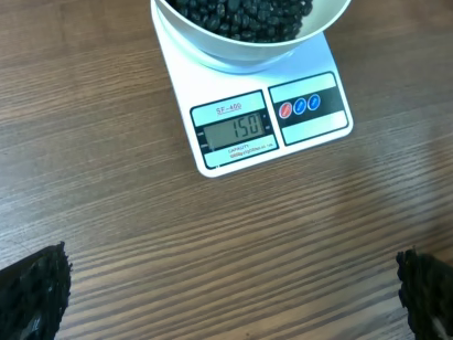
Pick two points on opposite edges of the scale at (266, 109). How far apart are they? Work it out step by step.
True size ≈ 15.0 cm
Opposite edges: (175, 91), (327, 44)
Size in the image = √((327 − 175)² + (91 − 44)²) = 159 px
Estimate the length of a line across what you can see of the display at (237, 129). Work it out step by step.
True size ≈ 5.1 cm
Opposite edges: (206, 139), (261, 123)
Size in the image = √((261 − 206)² + (139 − 123)²) = 57 px
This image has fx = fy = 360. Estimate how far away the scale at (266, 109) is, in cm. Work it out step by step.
Distance from the camera = focal length × true size ÷ size in the image = 360 × 15.0 ÷ 159 = 34.0 cm
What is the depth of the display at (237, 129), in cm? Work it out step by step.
Distance from the camera = focal length × true size ÷ size in the image = 360 × 5.1 ÷ 57 = 32.2 cm
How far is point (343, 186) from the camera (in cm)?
34.0
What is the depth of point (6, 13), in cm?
31.5
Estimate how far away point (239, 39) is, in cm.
28.5
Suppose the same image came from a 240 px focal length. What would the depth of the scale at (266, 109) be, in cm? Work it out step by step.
Distance from the camera = focal length × true size ÷ size in the image = 240 × 15.0 ÷ 159 = 22.6 cm
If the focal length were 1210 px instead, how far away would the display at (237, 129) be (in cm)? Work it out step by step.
Distance from the camera = focal length × true size ÷ size in the image = 1210 × 5.1 ÷ 57 = 108.3 cm
